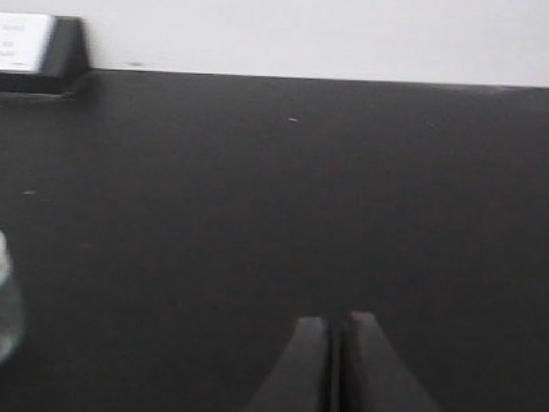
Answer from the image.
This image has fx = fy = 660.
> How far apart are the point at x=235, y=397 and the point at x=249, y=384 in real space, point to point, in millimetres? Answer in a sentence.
The point at x=249, y=384 lies at a distance from the point at x=235, y=397 of about 13 mm.
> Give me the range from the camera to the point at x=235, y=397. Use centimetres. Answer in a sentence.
The depth of the point at x=235, y=397 is 42.2 cm.
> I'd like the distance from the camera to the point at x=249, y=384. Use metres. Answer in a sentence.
In camera coordinates, the point at x=249, y=384 has a depth of 0.430 m.
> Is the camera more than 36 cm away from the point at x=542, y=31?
Yes.
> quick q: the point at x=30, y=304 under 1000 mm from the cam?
Yes.
